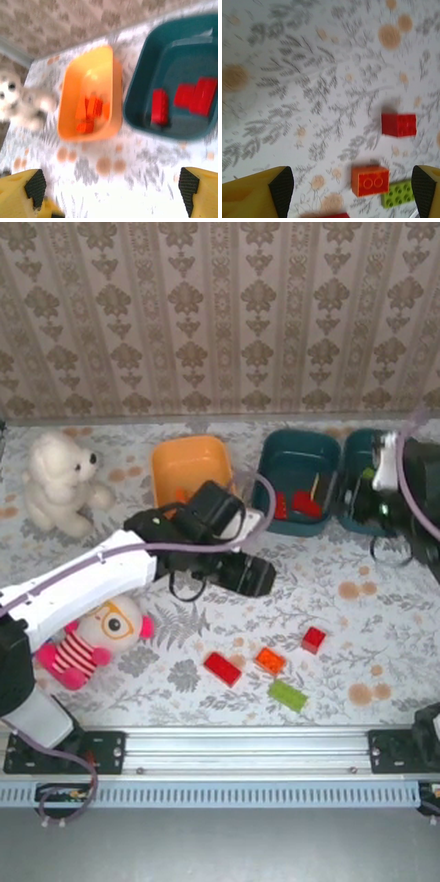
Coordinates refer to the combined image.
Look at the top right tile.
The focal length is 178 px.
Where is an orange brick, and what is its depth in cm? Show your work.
Position in the image: (370, 180)
Endpoints: (351, 182), (389, 180)
Apparent size = sqrt((389 - 351)**2 + (182 - 180)**2) = 38 px
Actual size ~ 5.3 cm
Depth = focal length * actual size / apparent size = 178 * 5.3 / 38 = 24.8 cm
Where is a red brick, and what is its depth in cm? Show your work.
Position in the image: (398, 124)
Endpoints: (381, 125), (416, 125)
Apparent size = 416 - 381 = 35 px
Actual size ~ 4.8 cm
Depth = focal length * actual size / apparent size = 178 * 4.8 / 35 = 24.4 cm
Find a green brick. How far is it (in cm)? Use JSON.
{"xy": [398, 196], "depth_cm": 26.5}
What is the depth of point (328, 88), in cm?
23.7
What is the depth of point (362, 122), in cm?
25.5
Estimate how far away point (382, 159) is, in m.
0.267
